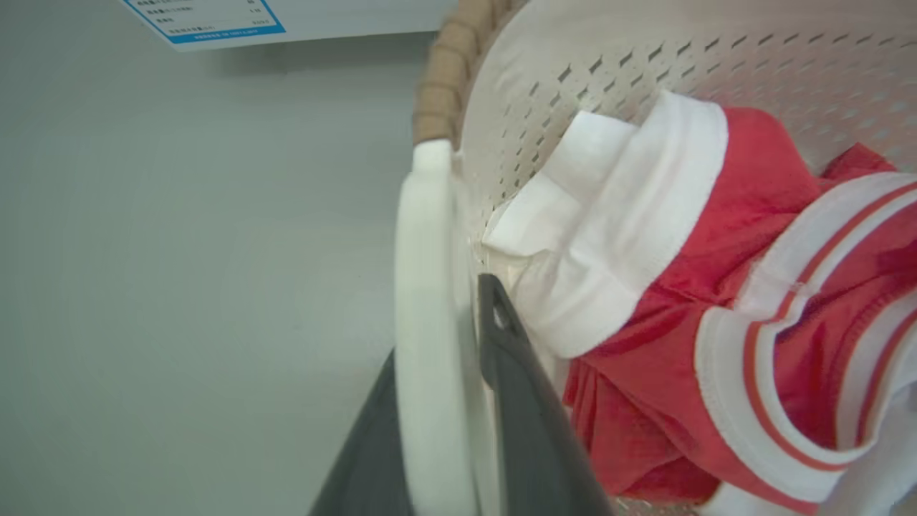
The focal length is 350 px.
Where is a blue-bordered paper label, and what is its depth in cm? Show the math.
Position in the image: (189, 20)
Endpoints: (147, 22), (279, 22)
Size in the image = 279 - 147 = 132 px
Physical size ≈ 7.7 cm
Distance from the camera = focal length * physical size / size in the image = 350 * 7.7 / 132 = 20.4 cm
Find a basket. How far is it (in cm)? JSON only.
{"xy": [832, 81], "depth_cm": 17.0}
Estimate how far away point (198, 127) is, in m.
0.298
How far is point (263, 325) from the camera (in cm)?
28.2
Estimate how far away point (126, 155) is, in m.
0.295
